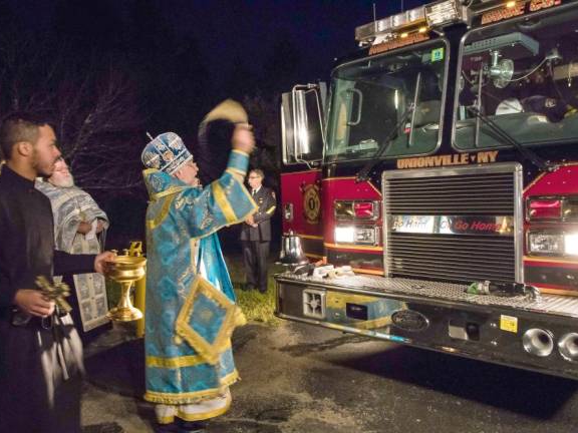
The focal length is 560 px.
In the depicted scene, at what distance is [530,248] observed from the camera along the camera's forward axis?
11.8 feet

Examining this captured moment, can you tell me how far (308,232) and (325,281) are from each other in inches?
39.8

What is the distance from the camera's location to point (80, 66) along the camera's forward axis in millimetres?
17811

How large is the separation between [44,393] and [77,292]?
2820 millimetres

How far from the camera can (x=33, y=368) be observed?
2.26 meters

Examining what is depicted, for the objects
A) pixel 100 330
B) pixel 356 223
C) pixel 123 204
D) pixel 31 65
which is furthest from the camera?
pixel 123 204

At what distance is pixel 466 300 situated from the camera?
3.51 meters

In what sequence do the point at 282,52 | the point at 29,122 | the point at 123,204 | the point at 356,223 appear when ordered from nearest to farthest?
the point at 29,122 < the point at 356,223 < the point at 123,204 < the point at 282,52

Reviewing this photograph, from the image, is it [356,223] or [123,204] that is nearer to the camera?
[356,223]

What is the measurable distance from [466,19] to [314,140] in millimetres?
1606

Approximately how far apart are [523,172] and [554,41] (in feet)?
3.67

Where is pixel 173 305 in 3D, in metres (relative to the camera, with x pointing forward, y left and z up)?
(3.04, 0.63, -0.48)

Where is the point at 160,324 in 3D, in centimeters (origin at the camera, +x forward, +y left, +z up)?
(308, 71, -59)

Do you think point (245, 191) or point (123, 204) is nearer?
point (245, 191)

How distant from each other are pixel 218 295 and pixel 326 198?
193cm

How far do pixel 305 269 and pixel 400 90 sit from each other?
1.69m

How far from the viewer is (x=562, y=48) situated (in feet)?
13.3

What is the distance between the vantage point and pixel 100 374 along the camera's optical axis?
468 cm

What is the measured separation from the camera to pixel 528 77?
13.9 feet

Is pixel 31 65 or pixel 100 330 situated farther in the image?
pixel 31 65

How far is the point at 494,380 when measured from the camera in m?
4.45

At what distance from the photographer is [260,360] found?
4.98 meters

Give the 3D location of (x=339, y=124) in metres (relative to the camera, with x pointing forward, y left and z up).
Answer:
(4.96, -0.45, 0.81)
